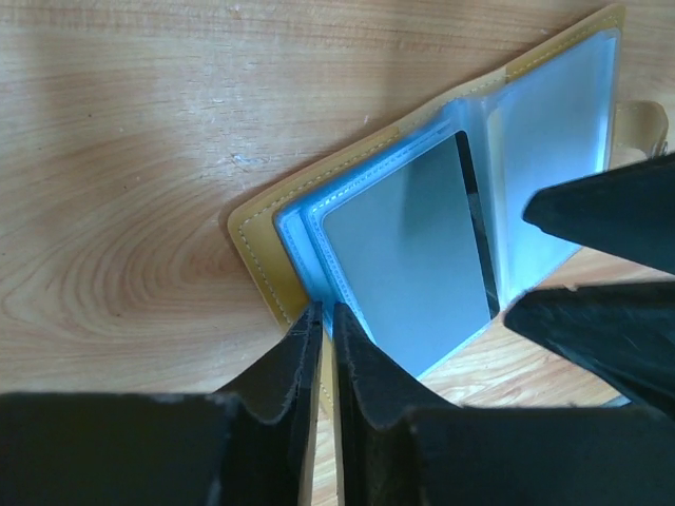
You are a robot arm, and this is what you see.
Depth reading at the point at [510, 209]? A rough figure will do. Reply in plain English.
I'd say 17 centimeters.
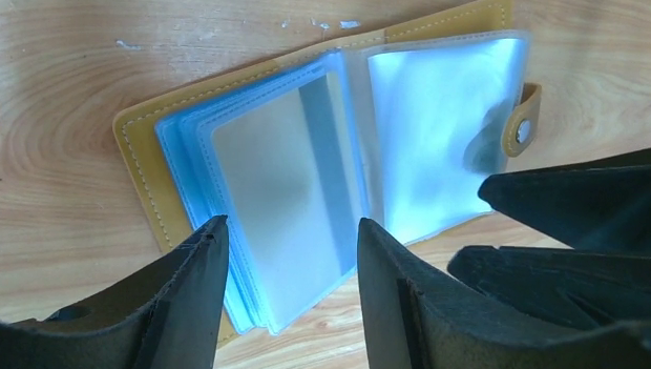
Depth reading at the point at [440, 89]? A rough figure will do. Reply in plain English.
I'd say 18 centimeters.
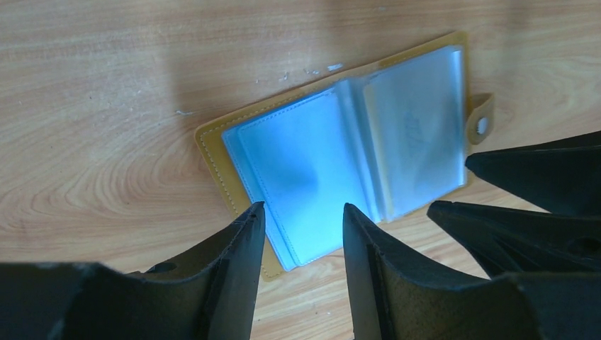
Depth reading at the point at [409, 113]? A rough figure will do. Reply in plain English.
I'd say 17 centimeters.
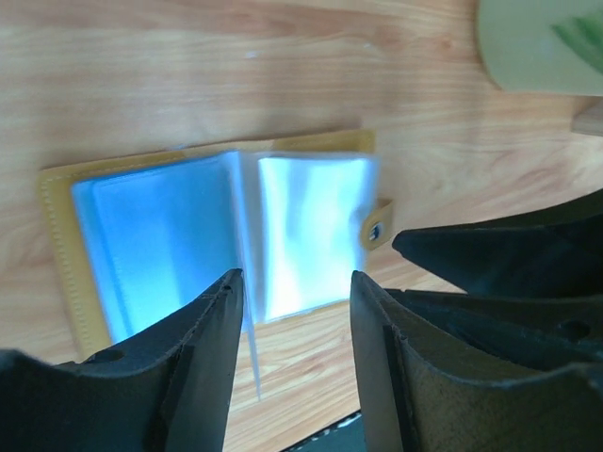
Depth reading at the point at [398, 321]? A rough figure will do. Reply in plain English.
I'd say 10 centimeters.
